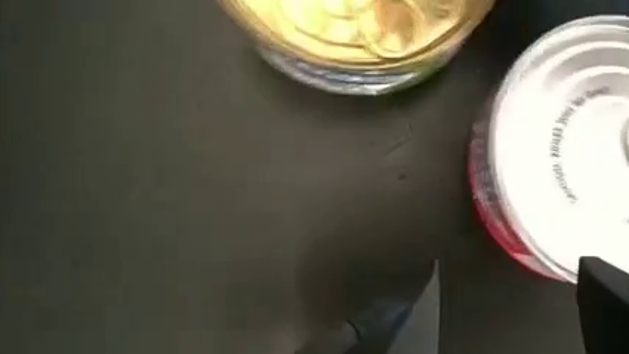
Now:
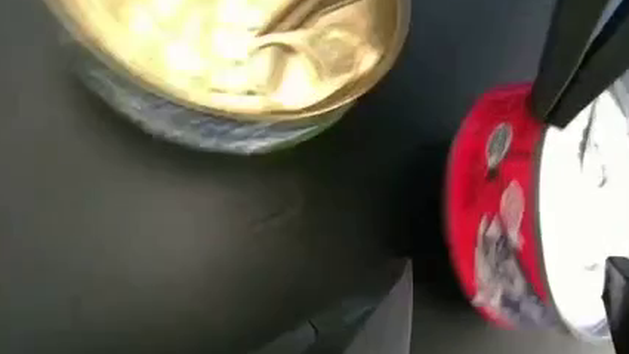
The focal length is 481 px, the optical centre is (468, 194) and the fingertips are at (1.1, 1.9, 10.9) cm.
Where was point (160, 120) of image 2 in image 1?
[300, 72]
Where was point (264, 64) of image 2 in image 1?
[373, 16]
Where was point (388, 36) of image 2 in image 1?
out of view
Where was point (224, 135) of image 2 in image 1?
[346, 82]
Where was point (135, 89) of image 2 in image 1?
[275, 49]
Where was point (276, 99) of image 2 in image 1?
[384, 48]
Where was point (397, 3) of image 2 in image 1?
out of view
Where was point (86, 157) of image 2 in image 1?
[254, 106]
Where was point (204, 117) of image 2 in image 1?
[325, 70]
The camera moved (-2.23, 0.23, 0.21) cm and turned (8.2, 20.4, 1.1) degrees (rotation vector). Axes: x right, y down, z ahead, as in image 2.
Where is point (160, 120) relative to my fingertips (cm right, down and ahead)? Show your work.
In image 1: (300, 72)
Lens distortion: small
Corrected for the turn = (300, 72) rotated by (-8.2, -20.4, -1.1) degrees = (76, 131)
Shift in x = 76 - 160 = -84 px
Pixels from centre = 76 - 468 = -392 px
Depth = (focal length × move right - pixels from centre × move ahead) / shift = (481 × (-2.23) - (-392) × 0.21) / (-84) = (-1072.63 - (-82.32)) / (-84) = -990.31 / (-84) = 11.8 cm
Right of the camera = (x - centre x) × depth / focal length = (160 - 468) × 11.8 / 481 = -7.6 cm
Down from the camera = (y - centre y) × depth / focal length = (120 - 194) × 11.8 / 481 = -1.8 cm
From the fingertips = (right, down, depth) - fingertips = (-7.6, -1.8, 11.8) - (1.1, 1.9, 10.9) = (-8.7, -3.7, 0.9) cm
If I closed now, would that point be between the fingertips? no
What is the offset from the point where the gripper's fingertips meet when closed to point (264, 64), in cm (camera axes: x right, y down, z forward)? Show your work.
In image 1: (373, 16)
Lens distortion: small
Corrected for the turn = (373, 16) rotated by (-8.2, -20.4, -1.1) degrees = (178, 75)
Shift in x = 178 - 264 = -86 px
Pixels from centre = 178 - 468 = -290 px
Depth = (focal length × move right - pixels from centre × move ahead) / shift = (481 × (-2.23) - (-290) × 0.21) / (-86) = (-1072.63 - (-60.9)) / (-86) = -1011.73 / (-86) = 11.8 cm
Right of the camera = (x - centre x) × depth / focal length = (264 - 468) × 11.8 / 481 = -5.0 cm
Down from the camera = (y - centre y) × depth / focal length = (64 - 194) × 11.8 / 481 = -3.2 cm
From the fingertips = (right, down, depth) - fingertips = (-5.0, -3.2, 11.8) - (1.1, 1.9, 10.9) = (-6.1, -5.1, 0.9) cm
If I closed now, would that point be between the fingertips? no
